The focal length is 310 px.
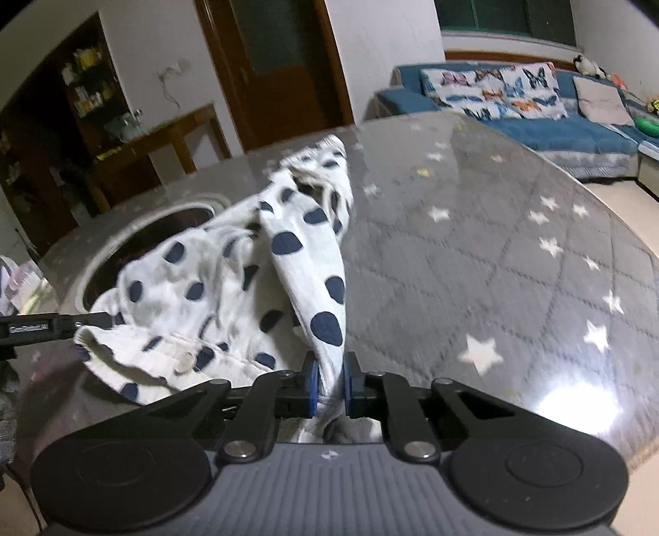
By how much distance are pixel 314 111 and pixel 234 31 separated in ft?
3.154

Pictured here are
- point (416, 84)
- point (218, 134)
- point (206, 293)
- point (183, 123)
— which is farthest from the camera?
point (218, 134)

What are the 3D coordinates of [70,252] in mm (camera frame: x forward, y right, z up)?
(519, -607, 77)

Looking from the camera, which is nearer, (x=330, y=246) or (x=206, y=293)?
(x=330, y=246)

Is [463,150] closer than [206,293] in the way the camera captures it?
No

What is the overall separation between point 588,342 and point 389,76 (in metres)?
2.269

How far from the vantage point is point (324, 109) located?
213.3 centimetres

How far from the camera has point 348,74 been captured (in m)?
1.784

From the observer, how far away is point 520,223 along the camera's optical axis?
233 mm

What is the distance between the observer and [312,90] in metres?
2.032

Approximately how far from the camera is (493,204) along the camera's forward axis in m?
0.264

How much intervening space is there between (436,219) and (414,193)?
5.7 centimetres

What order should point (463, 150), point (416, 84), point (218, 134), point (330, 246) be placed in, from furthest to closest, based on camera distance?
point (218, 134), point (416, 84), point (463, 150), point (330, 246)

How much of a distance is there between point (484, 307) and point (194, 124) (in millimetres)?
1912

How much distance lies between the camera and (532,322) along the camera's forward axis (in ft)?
0.528

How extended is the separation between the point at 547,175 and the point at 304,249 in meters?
0.331

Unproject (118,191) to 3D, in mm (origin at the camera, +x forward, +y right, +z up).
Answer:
(2231, -1963, 870)

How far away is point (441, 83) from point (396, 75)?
336mm

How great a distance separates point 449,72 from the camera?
1.562m

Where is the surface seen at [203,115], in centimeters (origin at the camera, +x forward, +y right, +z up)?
(167.0, -83.8, 112.9)

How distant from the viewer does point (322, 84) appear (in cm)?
199.7

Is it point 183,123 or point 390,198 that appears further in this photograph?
point 183,123

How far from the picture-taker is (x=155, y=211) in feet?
1.663
